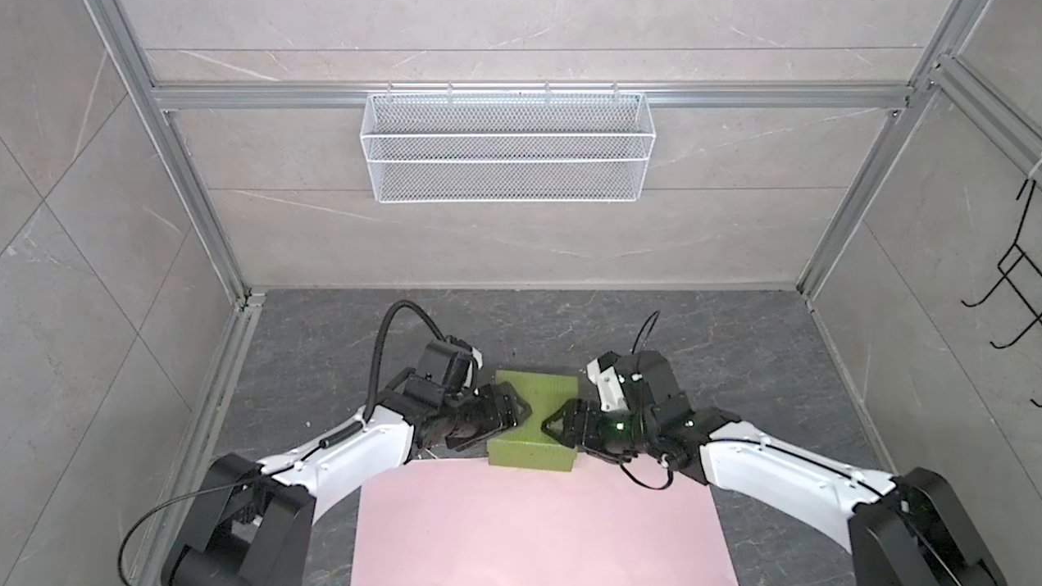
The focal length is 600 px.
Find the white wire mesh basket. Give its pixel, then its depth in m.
(556, 154), 0.954 m
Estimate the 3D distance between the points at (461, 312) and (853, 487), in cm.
80.5
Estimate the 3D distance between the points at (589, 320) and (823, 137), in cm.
50.8
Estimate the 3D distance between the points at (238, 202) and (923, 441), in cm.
125.0
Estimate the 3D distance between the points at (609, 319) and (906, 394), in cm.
51.3
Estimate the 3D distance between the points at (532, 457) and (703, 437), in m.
0.30
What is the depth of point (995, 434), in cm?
82.4
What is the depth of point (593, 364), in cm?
85.9
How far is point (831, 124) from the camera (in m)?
0.99
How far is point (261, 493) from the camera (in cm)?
50.3
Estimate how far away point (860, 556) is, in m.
0.47
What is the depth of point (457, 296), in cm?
121.3
